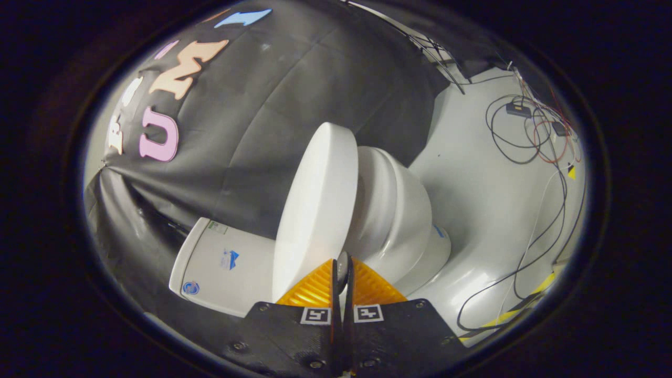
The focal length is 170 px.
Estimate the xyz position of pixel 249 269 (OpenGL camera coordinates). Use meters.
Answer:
(-0.256, -0.236, -0.391)

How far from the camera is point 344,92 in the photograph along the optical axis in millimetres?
544

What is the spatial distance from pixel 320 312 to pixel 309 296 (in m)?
0.024

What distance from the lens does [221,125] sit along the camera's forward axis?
51.6cm

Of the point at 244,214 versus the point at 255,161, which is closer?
the point at 255,161

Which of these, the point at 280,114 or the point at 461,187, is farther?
the point at 280,114

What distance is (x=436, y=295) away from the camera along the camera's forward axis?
1.119 ft

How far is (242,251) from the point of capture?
1.431ft

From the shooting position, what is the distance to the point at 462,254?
0.362m

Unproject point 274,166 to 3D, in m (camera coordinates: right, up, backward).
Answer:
(-0.281, 0.142, -0.682)

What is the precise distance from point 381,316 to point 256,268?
1.510 feet

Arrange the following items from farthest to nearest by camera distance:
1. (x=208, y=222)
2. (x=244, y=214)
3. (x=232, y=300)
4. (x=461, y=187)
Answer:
(x=244, y=214) > (x=461, y=187) > (x=208, y=222) > (x=232, y=300)

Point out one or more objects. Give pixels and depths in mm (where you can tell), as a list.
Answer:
- cistern [221,268]: 344 mm
- bowl [399,215]
- pale floor [472,189]: 459 mm
- toilet lid [315,210]

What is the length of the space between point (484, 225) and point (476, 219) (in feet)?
0.118

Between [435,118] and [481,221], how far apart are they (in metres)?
0.709

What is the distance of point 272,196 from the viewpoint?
768mm

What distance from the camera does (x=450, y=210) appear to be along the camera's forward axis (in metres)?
0.502

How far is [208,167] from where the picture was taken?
0.606 m
